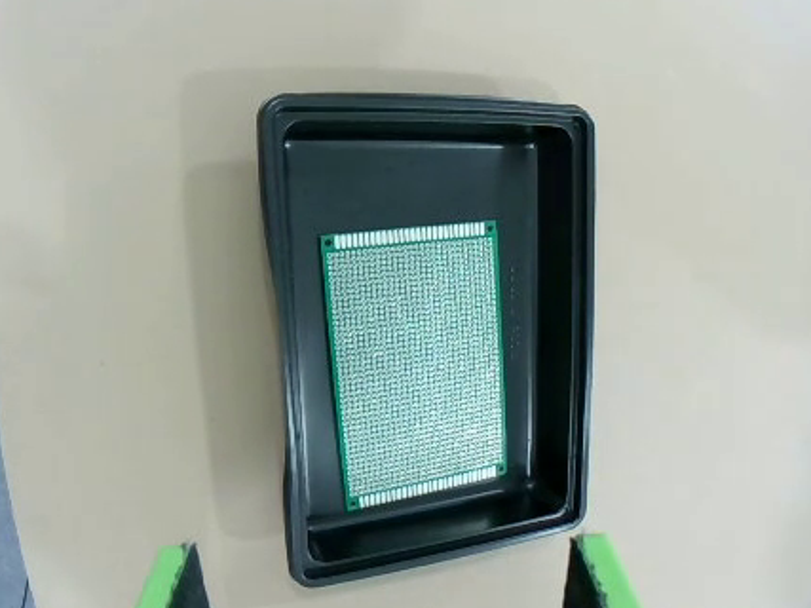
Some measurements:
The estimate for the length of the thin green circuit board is 11.9 cm.
